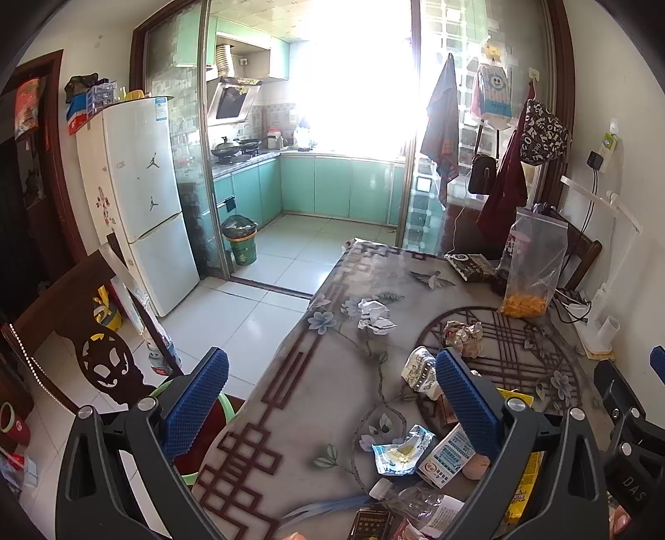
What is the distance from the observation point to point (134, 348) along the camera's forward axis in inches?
49.64

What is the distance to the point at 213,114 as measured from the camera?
1.90 metres

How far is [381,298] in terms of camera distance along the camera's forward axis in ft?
1.96

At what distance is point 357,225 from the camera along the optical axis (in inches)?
107.69

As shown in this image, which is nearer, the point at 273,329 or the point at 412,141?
the point at 412,141

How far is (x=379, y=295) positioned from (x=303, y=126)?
3.00m

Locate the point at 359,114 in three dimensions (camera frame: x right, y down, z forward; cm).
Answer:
(31.0, -194.0, 253.4)

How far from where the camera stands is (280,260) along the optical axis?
2135 mm

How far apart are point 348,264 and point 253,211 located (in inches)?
80.03

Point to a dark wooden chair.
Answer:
(83, 332)

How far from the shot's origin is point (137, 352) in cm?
124.2

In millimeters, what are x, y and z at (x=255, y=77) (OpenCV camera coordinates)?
(-896, -2342, 2164)

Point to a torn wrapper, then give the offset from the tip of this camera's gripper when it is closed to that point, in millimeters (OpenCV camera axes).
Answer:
(399, 451), offset (93, 204, 158)

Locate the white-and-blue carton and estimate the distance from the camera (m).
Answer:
(447, 455), 0.258 m

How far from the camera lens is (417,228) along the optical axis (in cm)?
126.2

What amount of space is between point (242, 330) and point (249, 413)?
3.959 ft

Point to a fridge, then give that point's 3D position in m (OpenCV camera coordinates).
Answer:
(146, 200), at (-1.132, -0.483, 1.185)

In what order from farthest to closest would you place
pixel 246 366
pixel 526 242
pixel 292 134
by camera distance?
pixel 292 134 > pixel 246 366 > pixel 526 242

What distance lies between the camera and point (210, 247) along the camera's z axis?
1812 millimetres

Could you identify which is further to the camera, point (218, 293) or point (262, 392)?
point (218, 293)

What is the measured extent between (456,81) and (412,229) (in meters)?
0.80
